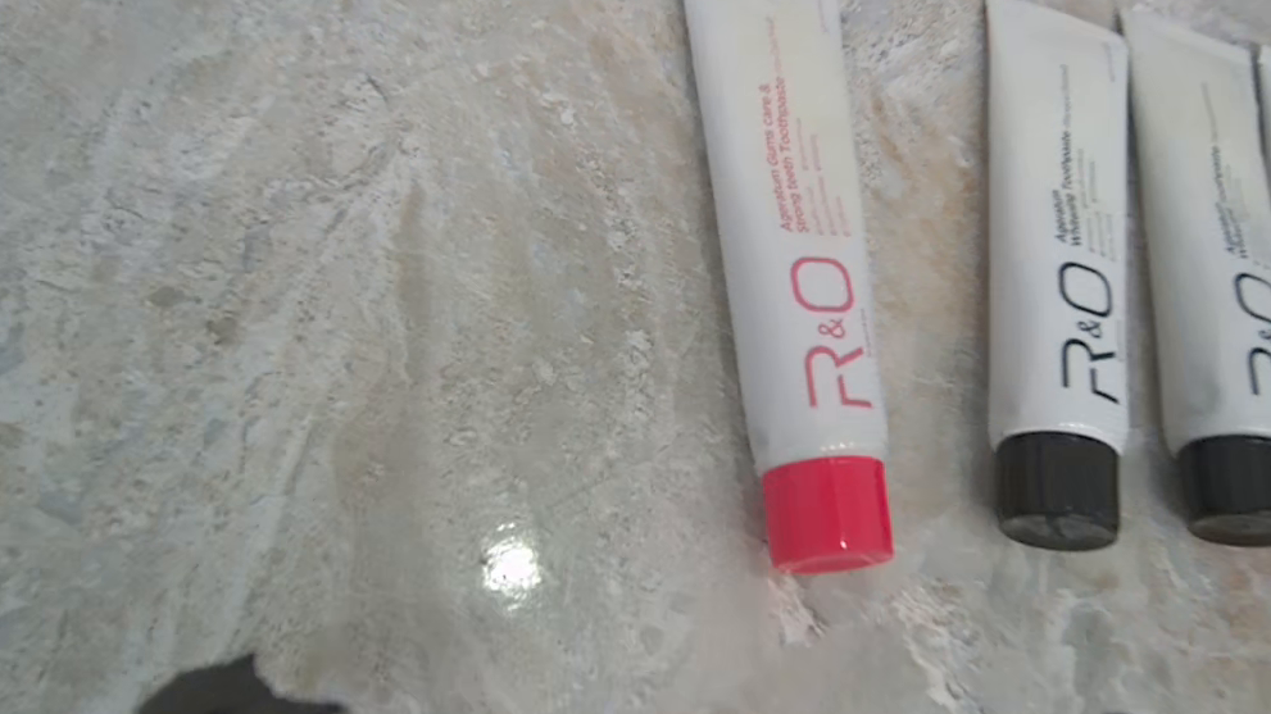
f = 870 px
Q: If depth keying removed only the more distant of the white toothpaste tube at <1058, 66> and the red cap at <827, 503>, would the red cap at <827, 503> stay in the picture?
A: yes
Q: After a 90-degree clockwise rotation of the image, is the red cap at <827, 503> positioned below or above the white toothpaste tube?
A: above
Q: Pulled directly away from the camera, would the white toothpaste tube lead the way ahead of the red cap at <827, 503>?
A: yes
Q: To keep the red cap at <827, 503> from colliding with the white toothpaste tube, which sideways direction in the image should it not be moved, right or left?
A: right
